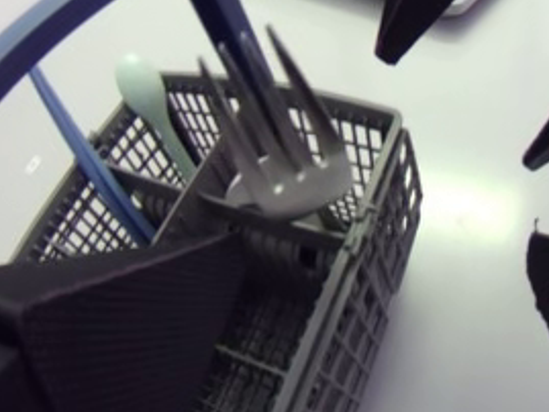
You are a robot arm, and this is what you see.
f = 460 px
1. Compute the norm of the vector from the point at (474,90) to the point at (403,31). Answer in centimeters. Just the number.
22.0
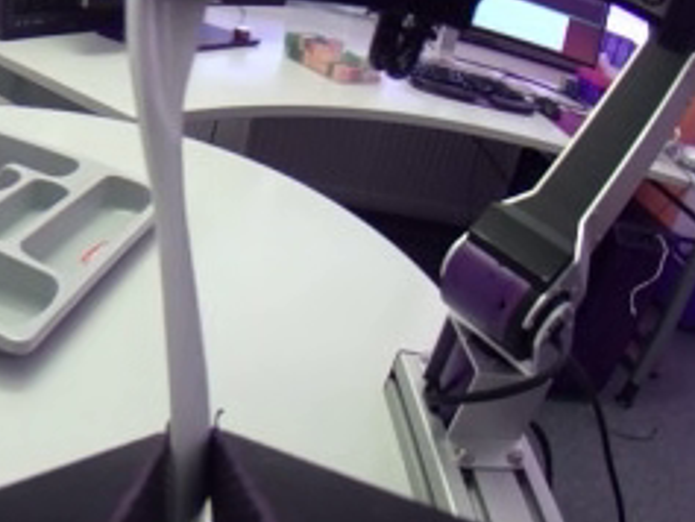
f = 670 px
2. Compute the norm of the vector from the point at (312,89) to the point at (397,200). Answer in centimeters. Just the number.
121.9
